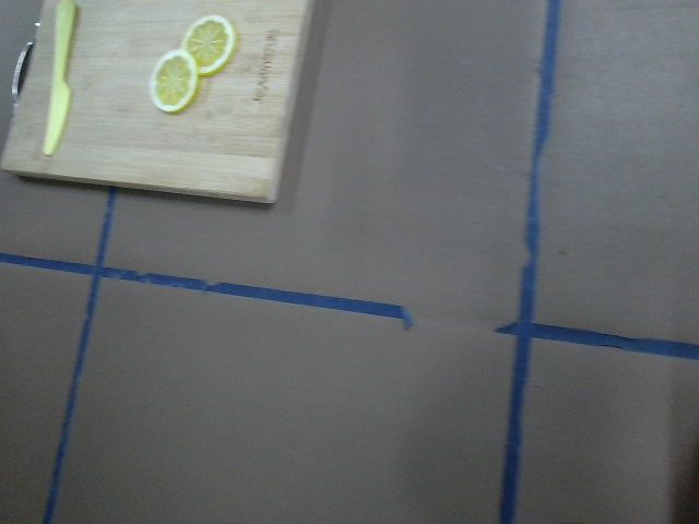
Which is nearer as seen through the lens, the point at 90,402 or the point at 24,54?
the point at 90,402

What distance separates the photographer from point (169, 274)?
463 mm

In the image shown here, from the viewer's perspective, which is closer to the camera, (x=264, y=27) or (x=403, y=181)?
(x=403, y=181)

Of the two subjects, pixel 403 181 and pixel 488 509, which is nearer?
pixel 488 509

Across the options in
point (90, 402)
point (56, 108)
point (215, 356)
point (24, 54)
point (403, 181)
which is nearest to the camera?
point (403, 181)

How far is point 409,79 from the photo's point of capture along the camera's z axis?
419 mm

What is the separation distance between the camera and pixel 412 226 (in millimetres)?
397

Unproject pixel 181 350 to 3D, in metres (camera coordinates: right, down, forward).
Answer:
(-0.149, 0.080, 0.445)

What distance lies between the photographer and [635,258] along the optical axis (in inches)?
13.50

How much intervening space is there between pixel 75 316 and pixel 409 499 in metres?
0.355

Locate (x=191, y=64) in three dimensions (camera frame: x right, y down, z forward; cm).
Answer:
(-14.8, -18.1, 46.8)

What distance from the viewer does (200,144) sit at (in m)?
0.458

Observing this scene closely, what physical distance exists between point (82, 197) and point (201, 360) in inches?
8.78

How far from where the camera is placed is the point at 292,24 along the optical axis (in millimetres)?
447

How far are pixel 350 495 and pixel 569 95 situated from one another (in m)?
0.340

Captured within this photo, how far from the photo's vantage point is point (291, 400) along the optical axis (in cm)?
40.5

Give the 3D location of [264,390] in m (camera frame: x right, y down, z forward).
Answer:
(-0.070, 0.107, 0.414)

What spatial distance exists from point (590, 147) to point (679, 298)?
0.120 meters

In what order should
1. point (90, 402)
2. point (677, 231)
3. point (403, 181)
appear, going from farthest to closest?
point (90, 402) → point (403, 181) → point (677, 231)

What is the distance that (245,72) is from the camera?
455 millimetres

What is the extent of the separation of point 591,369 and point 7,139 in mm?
608

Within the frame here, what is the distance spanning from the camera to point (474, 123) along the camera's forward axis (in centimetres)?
39.5

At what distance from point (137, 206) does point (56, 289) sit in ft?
0.395
